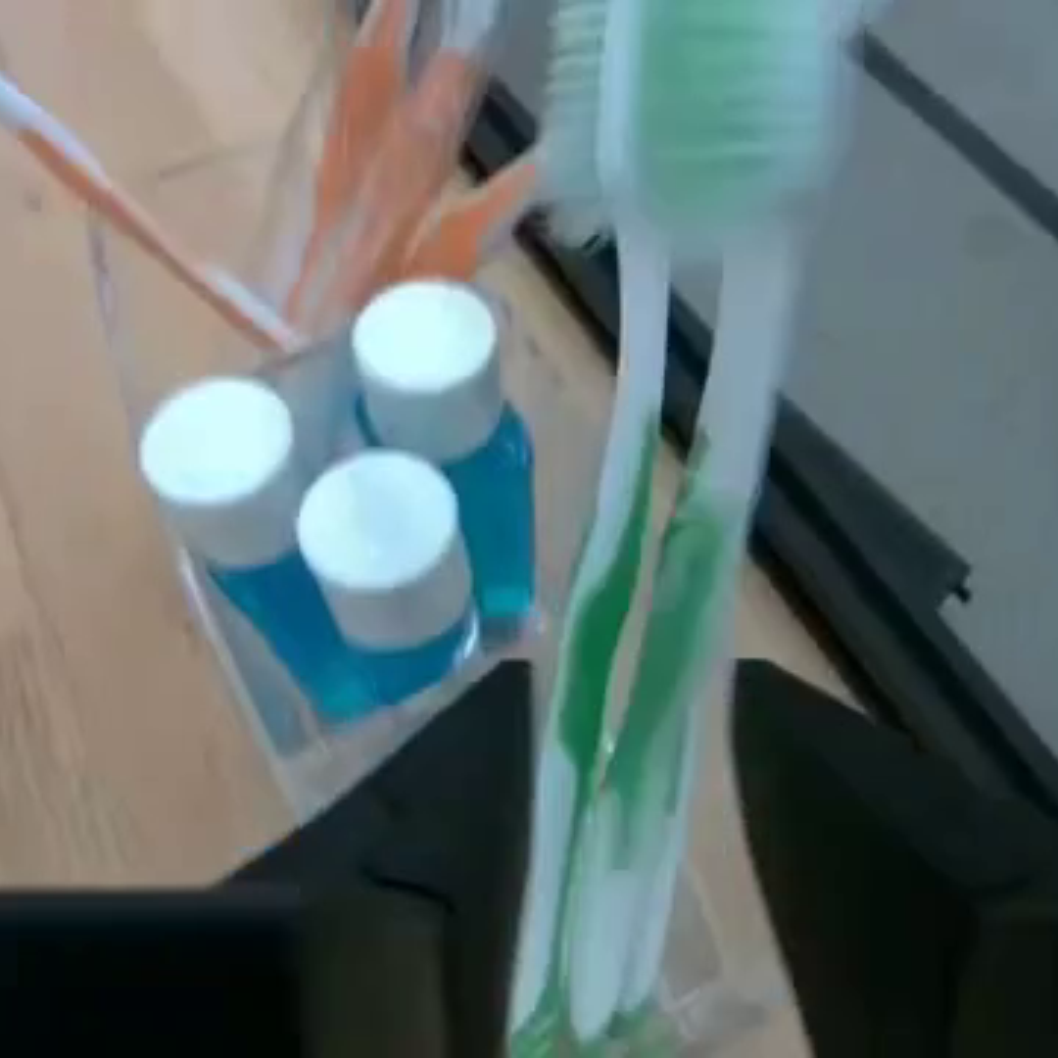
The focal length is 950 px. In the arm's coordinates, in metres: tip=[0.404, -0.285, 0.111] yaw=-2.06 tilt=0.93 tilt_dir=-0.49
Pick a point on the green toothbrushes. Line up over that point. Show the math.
Green toothbrushes: pixel (642, 442)
Going straight down, the gripper lands at: (594, 888)
Gap right in the picture ≈ 0.002 m
Gap up in the picture ≈ 0.028 m
Picture right, in the arm's axes = (cos(yaw), sin(yaw)) = (cos(-2.06), sin(-2.06)) = (-0.470, -0.883)
Picture up, in the arm's axes = (-sin(yaw), cos(yaw)) = (0.883, -0.470)
Move = gap right * picture right + gap up * picture up = 0.002 * (-0.470, -0.883) + 0.028 * (0.883, -0.470) = (0.024, -0.015) m
Goal = tip + move = (0.404, -0.285) + (0.024, -0.015) = (0.428, -0.300) m
Length of the move = sqrt(0.024^2 + (-0.015)^2) = 0.028 m
Lined up before moving (within 0.02 m)? 0.028 >= 0.02, so no
